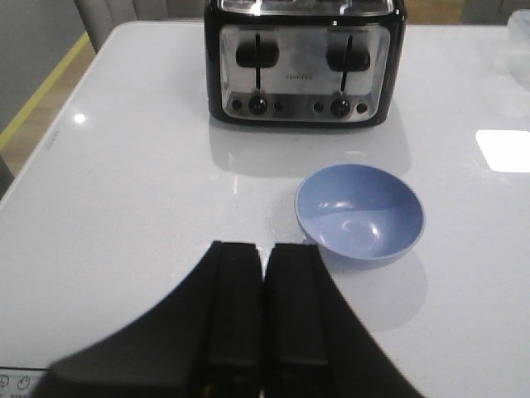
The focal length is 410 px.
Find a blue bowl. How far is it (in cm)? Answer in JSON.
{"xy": [356, 209], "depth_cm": 48.4}
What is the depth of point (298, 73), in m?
0.537
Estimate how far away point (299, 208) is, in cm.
44.2
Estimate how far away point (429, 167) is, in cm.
54.6
